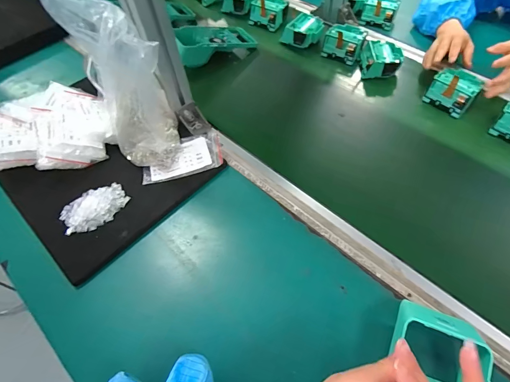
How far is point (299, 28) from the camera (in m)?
0.671
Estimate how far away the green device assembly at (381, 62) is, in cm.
63.2
